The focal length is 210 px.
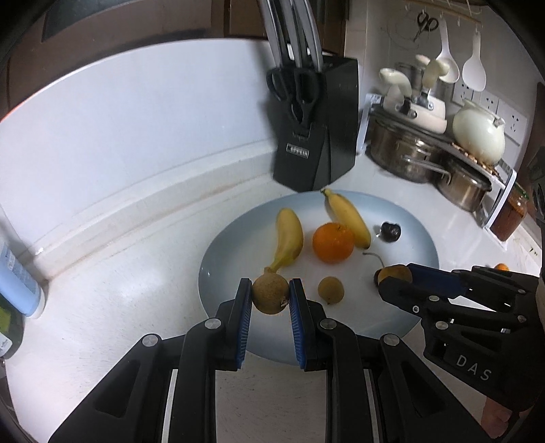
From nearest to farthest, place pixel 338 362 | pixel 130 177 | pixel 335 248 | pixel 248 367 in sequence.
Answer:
pixel 338 362 < pixel 248 367 < pixel 335 248 < pixel 130 177

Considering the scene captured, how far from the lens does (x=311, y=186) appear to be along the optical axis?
0.323 meters

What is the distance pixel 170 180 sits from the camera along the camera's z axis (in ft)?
0.906

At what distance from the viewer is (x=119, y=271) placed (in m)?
0.214

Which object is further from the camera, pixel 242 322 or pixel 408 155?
pixel 408 155

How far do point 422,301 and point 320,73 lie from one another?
0.254 metres

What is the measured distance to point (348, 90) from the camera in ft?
0.803

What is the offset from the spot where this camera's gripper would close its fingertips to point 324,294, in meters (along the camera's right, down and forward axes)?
(0.051, 0.025, 0.057)

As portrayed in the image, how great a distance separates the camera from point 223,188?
13.40 inches

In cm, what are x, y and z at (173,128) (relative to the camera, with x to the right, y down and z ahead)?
(-13.2, -14.1, 24.0)

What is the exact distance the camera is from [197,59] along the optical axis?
0.631 ft

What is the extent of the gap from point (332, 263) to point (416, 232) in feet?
0.497

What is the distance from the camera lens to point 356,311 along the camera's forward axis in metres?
0.187

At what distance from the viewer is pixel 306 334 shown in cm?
6.9

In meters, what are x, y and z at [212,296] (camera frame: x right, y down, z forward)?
(-0.053, 0.061, 0.183)

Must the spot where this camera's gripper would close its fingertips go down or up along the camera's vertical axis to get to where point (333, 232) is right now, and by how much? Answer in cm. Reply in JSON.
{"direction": "up", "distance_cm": 3.4}

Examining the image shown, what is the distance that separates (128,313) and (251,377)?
0.145 meters

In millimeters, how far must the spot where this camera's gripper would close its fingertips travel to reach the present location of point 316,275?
104

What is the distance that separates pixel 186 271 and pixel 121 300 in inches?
3.54

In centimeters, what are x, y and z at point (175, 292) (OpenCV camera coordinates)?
(-10.2, 6.5, 20.3)

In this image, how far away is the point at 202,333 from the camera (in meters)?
0.066

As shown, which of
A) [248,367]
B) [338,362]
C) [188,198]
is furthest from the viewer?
[188,198]

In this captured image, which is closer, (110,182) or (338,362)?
(338,362)

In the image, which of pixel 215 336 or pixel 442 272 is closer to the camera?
pixel 215 336

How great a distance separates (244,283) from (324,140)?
244 millimetres

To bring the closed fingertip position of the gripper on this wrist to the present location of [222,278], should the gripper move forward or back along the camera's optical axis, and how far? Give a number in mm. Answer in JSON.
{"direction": "forward", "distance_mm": 75}

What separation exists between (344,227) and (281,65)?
0.757 ft
